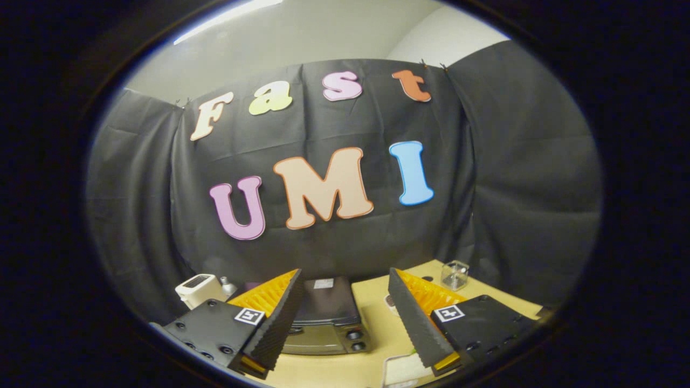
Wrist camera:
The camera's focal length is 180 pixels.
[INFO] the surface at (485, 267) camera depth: 727 millimetres
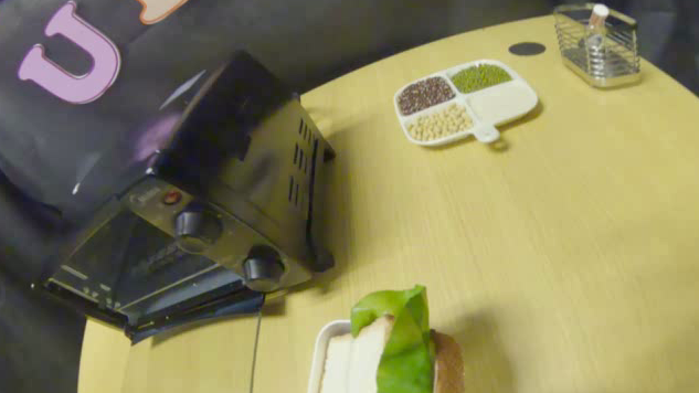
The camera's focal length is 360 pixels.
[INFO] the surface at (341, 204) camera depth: 410 millimetres
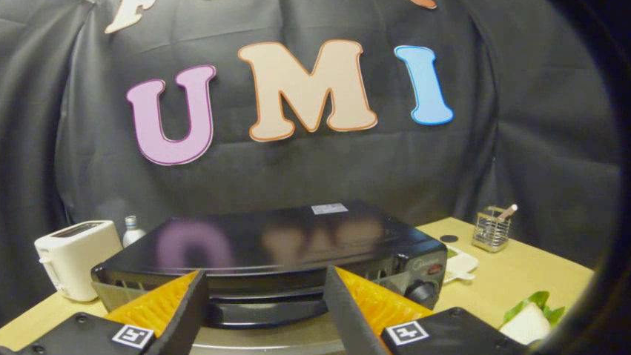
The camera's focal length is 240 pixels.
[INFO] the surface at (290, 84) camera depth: 614 millimetres
